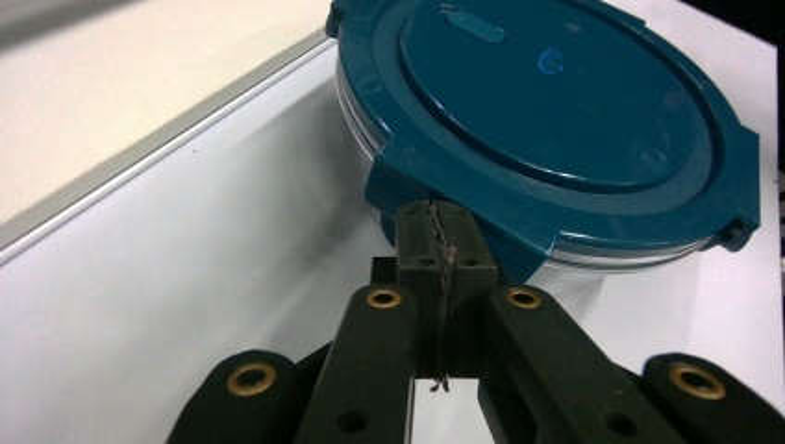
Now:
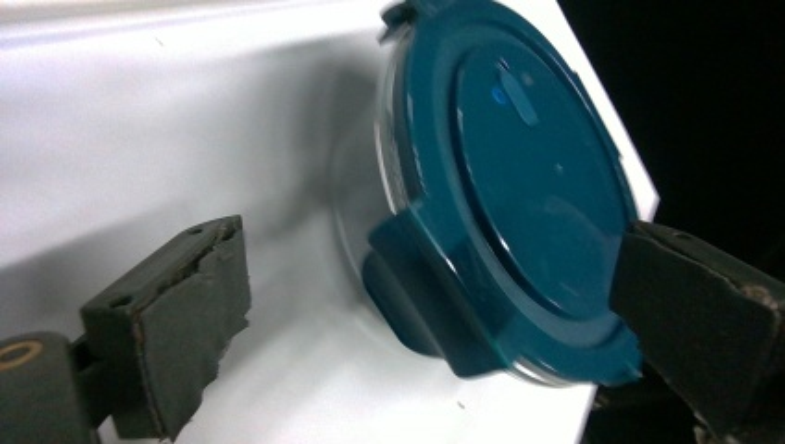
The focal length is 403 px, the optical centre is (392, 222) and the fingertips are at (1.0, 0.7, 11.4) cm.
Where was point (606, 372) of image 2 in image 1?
[714, 226]
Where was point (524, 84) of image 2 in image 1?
[479, 11]
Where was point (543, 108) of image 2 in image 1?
[508, 21]
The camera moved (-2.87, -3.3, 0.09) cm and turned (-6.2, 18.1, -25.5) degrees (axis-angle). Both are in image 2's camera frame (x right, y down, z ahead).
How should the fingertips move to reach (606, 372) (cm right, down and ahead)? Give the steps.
In image 1: (714, 226)
Lens distortion: small
With the camera's turn undone = (714, 226) rotated by (6.2, -18.1, 25.5) degrees = (527, 276)
Disparity in y = 276 - 372 = -96 px
Pixels from centre = 276 - 222 = 54 px
Depth = (focal length × move down - pixels from centre × move ahead) / disparity = (403 × (-3.3) - 54 × 0.09) / (-96) = (-1329.9 - 4.86) / (-96) = -1334.76 / (-96) = 13.9 cm
Right of the camera = (x - centre x) × depth / focal length = (606 - 392) × 13.9 / 403 = 7.4 cm
Down from the camera = (y - centre y) × depth / focal length = (372 - 222) × 13.9 / 403 = 5.2 cm
From the fingertips = (right, down, depth) - fingertips = (7.4, 5.2, 13.9) - (1.0, 0.7, 11.4) = (6.4, 4.5, 2.5) cm
Would closing now pinch that exact spot? no
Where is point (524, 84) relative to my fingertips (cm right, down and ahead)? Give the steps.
In image 1: (479, 11)
Lens distortion: small
With the camera's turn undone = (479, 11) rotated by (6.2, -18.1, 25.5) degrees = (448, -2)
Disparity in y = -2 - 84 = -86 px
Pixels from centre = -2 - 222 = -224 px
Depth = (focal length × move down - pixels from centre × move ahead) / disparity = (403 × (-3.3) - (-224) × 0.09) / (-86) = (-1329.9 - (-20.16)) / (-86) = -1309.74 / (-86) = 15.2 cm
Right of the camera = (x - centre x) × depth / focal length = (524 - 392) × 15.2 / 403 = 5.0 cm
Down from the camera = (y - centre y) × depth / focal length = (84 - 222) × 15.2 / 403 = -5.2 cm
From the fingertips = (right, down, depth) - fingertips = (5.0, -5.2, 15.2) - (1.0, 0.7, 11.4) = (4.0, -5.9, 3.8) cm
Would closing now pinch that exact spot? no
